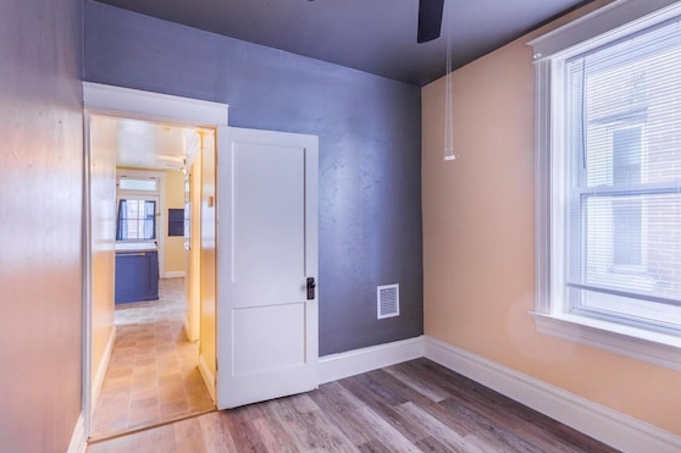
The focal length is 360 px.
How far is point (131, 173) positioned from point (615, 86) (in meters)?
9.17

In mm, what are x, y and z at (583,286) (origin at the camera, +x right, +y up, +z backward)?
(1650, -404, -2348)

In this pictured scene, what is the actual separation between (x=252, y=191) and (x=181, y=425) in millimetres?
1689

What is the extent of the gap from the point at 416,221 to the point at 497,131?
3.93ft

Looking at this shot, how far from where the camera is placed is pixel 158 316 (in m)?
5.46

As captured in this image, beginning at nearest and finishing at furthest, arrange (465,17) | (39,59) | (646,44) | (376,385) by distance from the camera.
(39,59) < (646,44) < (465,17) < (376,385)

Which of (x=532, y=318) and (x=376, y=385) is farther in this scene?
(x=376, y=385)

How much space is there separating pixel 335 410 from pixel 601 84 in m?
2.89

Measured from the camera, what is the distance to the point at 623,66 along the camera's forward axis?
6.99 feet

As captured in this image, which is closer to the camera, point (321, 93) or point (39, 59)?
point (39, 59)

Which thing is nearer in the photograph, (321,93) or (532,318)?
(532,318)

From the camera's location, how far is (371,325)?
3.40 meters

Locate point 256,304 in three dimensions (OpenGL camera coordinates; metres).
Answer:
(-0.63, -0.60, -2.81)

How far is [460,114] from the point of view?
3186 millimetres

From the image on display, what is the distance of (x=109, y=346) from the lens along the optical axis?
3920 millimetres

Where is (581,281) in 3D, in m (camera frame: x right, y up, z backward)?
(1.66, -0.38, -2.38)

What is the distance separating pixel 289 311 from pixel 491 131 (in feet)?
7.27

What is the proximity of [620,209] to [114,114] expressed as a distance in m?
3.29

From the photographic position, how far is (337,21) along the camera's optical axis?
252cm

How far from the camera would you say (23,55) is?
130 cm

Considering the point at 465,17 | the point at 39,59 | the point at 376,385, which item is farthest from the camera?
the point at 376,385

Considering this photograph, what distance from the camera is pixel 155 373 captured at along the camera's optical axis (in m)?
3.42

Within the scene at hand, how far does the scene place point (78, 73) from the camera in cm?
221
